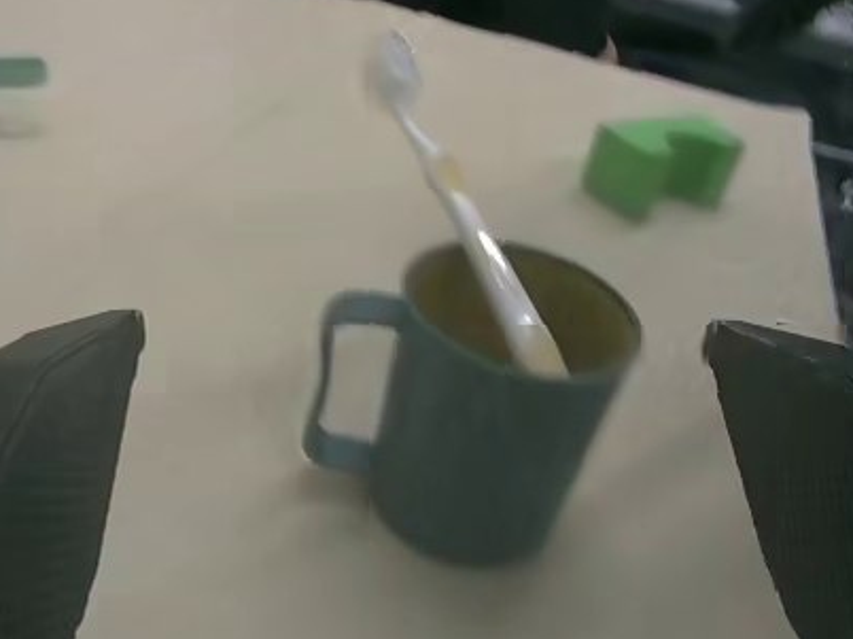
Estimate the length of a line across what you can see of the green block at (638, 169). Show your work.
True size ≈ 10.4 cm
Opposite edges: (583, 174), (737, 162)
Apparent size = √((737 − 583)² + (174 − 162)²) = 154 px
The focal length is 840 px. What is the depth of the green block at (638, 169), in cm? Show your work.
Depth = focal length × true size ÷ apparent size = 840 × 10.4 ÷ 154 = 56.7 cm
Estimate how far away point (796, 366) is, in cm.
8.2
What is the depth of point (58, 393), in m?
0.076
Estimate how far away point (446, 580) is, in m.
0.275
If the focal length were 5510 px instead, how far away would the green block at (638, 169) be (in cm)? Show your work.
Depth = focal length × true size ÷ apparent size = 5510 × 10.4 ÷ 154 = 372.1 cm
